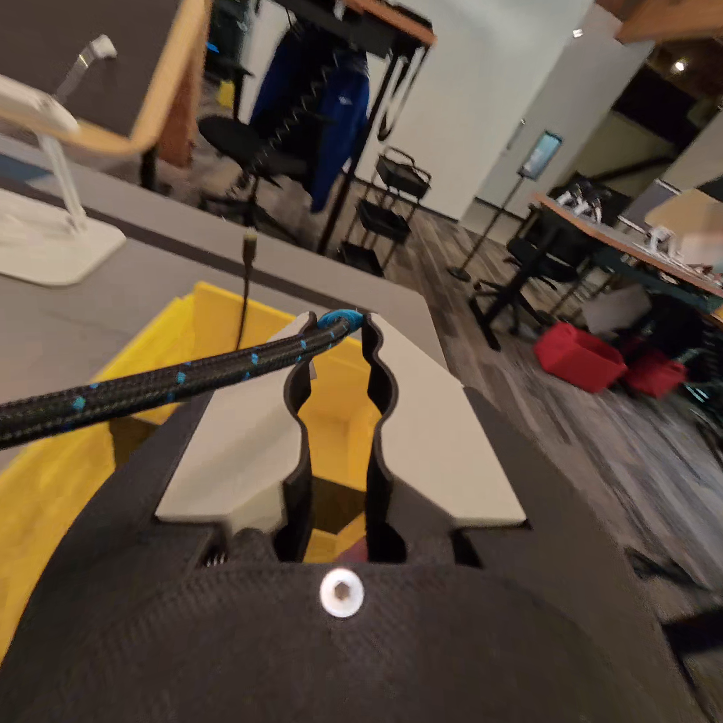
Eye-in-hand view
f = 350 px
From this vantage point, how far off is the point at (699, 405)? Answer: About 3.31 m.
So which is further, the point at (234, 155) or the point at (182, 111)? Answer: The point at (182, 111), by depth.
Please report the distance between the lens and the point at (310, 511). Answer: Around 0.28 m.
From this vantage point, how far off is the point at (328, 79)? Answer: It's roughly 1.75 m from the lens.
